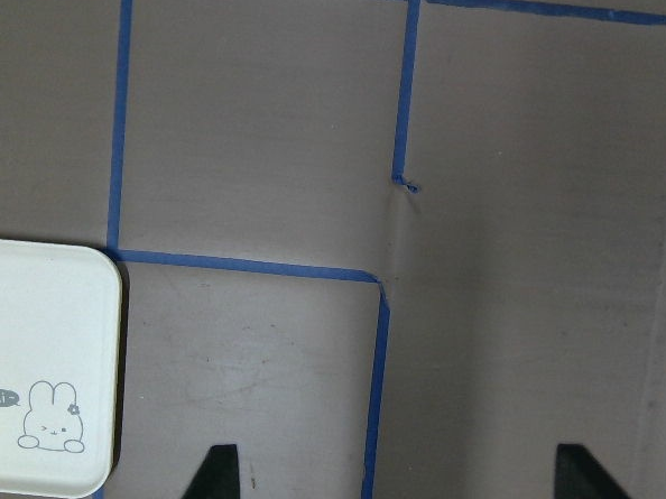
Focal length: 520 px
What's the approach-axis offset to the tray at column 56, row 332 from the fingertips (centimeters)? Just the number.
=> 29.1
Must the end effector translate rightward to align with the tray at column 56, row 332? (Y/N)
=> N
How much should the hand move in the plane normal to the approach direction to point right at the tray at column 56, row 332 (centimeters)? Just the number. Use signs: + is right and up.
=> -28.2, -3.2
